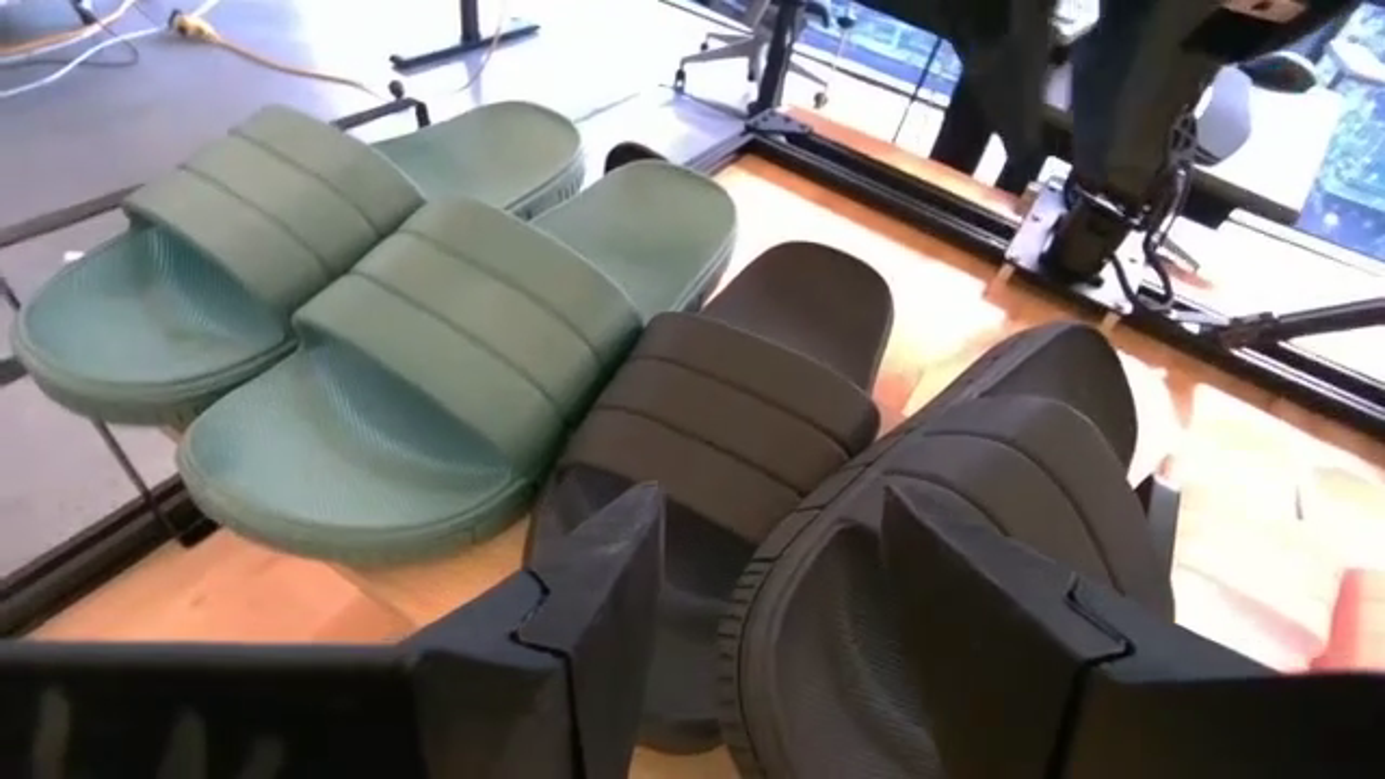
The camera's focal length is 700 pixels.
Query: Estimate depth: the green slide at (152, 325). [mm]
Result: 212 millimeters.
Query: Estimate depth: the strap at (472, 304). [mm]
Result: 214 millimeters.
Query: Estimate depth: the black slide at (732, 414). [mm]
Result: 204 millimeters.
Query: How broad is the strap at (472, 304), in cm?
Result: 7.9 centimeters.
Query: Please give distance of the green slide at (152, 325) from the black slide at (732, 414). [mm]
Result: 179 millimeters.
